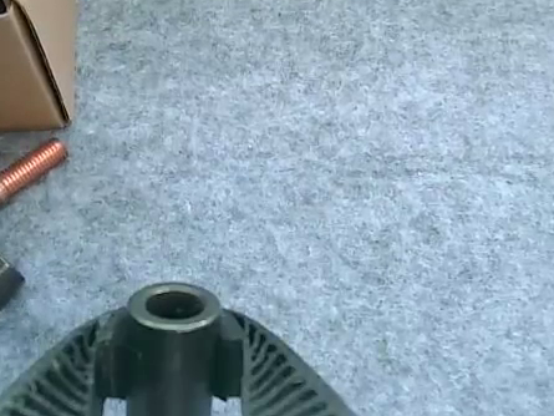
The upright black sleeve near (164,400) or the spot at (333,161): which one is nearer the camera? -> the upright black sleeve near (164,400)
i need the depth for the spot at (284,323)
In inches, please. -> ~7.4 in
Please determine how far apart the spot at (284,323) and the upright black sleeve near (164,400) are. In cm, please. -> ~8.0 cm
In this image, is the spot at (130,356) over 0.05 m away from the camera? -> yep
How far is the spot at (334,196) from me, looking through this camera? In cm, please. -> ~20.8 cm
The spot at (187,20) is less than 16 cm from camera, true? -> nope
